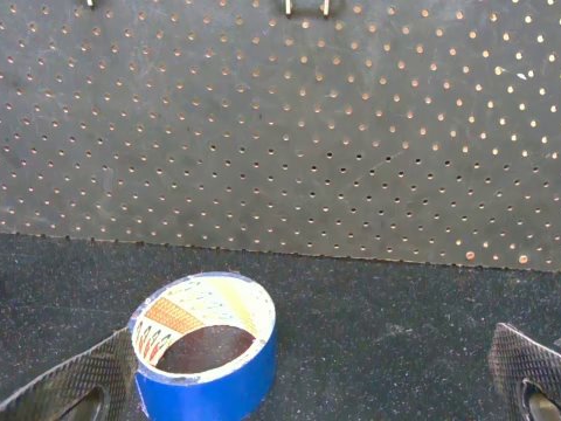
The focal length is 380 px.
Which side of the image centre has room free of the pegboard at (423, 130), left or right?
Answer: left
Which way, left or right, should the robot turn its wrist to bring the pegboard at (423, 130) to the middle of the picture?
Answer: right
